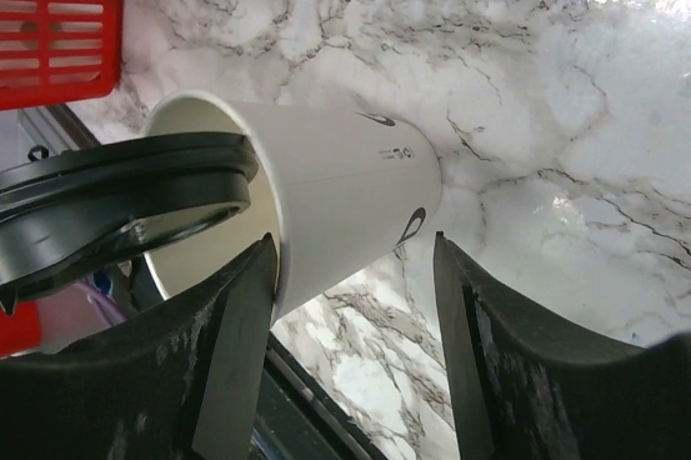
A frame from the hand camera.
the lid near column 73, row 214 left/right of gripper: left
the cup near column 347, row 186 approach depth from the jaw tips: 2.6 centimeters
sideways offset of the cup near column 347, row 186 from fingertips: 0.3 centimeters left
